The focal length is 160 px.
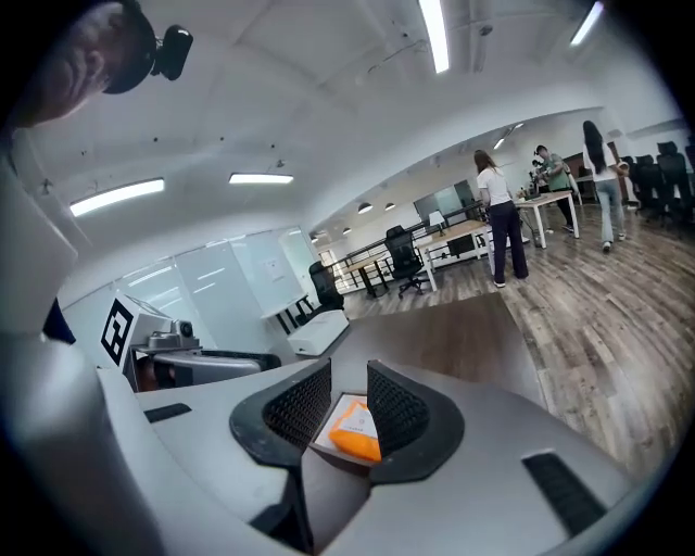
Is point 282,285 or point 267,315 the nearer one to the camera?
point 267,315

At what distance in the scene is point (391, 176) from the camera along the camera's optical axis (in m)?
2.949

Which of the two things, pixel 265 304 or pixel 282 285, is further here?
pixel 282 285

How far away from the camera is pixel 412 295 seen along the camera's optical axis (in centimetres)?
261.7

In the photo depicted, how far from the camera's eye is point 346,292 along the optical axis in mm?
4837

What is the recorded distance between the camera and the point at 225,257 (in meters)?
2.650

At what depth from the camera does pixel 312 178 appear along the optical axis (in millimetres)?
3882

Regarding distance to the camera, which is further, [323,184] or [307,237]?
[307,237]

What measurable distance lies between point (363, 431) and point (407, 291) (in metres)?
2.859

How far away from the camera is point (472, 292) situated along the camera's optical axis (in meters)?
1.798

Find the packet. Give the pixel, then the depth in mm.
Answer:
(356, 432), 193 mm

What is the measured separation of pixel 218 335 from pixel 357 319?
8.924 feet

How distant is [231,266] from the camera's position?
106.97 inches

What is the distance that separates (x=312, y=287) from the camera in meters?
4.179

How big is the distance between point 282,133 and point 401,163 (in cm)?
233.2

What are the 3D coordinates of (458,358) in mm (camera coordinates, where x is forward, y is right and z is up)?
(339, 271, -196)

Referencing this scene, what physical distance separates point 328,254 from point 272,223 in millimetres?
2303

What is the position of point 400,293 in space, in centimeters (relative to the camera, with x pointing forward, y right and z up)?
(272.9, 87.1, -23.7)
